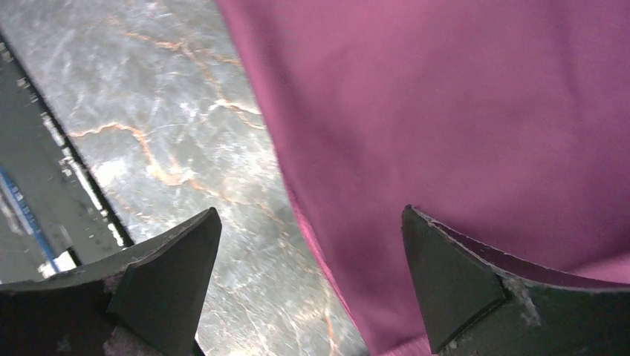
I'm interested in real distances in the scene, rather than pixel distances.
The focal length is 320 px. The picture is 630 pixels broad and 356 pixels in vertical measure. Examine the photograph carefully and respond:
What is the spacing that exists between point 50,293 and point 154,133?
172 mm

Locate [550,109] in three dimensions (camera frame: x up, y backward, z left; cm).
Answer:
(3.2, -14.7, -11.0)

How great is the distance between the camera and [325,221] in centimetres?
17.8

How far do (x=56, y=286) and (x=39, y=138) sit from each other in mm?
238

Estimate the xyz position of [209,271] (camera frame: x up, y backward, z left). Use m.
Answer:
(-0.039, -0.135, 0.044)

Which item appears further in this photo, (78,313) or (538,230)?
(538,230)

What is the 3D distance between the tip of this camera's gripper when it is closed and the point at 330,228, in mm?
32

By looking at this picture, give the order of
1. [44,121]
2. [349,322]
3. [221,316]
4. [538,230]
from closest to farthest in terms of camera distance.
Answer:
[538,230] < [349,322] < [221,316] < [44,121]

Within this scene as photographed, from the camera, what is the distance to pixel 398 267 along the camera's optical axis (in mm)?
168

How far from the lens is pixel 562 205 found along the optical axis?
0.483ft

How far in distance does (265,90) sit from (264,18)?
0.041 metres

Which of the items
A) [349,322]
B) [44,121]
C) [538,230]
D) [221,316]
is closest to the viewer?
[538,230]

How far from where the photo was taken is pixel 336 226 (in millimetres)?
176

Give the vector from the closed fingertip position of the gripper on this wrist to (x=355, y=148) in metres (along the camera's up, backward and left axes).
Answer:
(0.033, -0.023, -0.024)

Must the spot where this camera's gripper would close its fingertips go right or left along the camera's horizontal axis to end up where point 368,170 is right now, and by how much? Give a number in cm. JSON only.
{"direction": "right", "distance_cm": 3.1}

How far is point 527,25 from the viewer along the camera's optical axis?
0.489 ft

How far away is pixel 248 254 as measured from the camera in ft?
0.631

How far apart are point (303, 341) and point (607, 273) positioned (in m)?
0.150

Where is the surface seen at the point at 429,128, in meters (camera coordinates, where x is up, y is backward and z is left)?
(0.026, -0.162, -0.058)

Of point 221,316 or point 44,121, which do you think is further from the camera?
point 44,121

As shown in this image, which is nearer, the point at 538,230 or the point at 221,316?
the point at 538,230

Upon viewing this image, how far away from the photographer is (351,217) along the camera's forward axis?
0.174m

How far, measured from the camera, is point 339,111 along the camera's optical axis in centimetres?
17.4

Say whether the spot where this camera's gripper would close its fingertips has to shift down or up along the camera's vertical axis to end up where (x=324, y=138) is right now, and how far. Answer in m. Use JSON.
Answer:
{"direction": "up", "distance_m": 0.039}

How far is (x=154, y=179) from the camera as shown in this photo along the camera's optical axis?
0.687 ft

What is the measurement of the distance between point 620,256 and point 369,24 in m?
0.160

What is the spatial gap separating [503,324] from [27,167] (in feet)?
1.016
